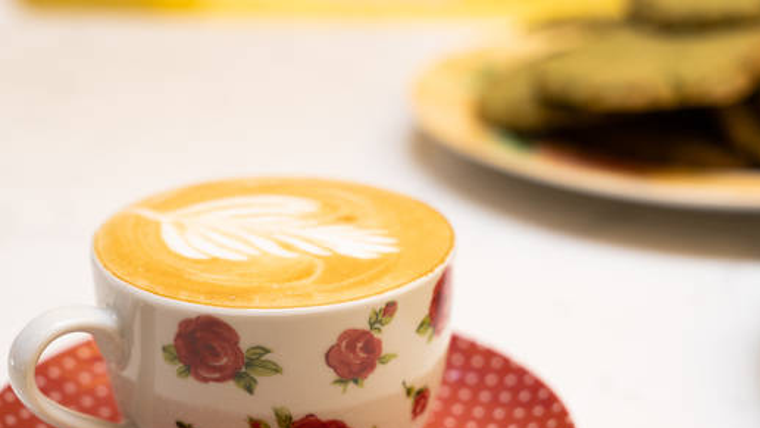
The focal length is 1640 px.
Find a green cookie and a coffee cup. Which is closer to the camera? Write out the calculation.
Green cookie: pixel (662, 66), depth: about 63.1 cm
Coffee cup: pixel (260, 333), depth: about 38.0 cm
Compare the depths: 38.0 < 63.1
Closer to the camera: coffee cup
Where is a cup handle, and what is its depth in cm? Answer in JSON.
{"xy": [49, 406], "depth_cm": 39.8}
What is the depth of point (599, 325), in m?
0.555
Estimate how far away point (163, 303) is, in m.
0.382
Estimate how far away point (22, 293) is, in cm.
57.1
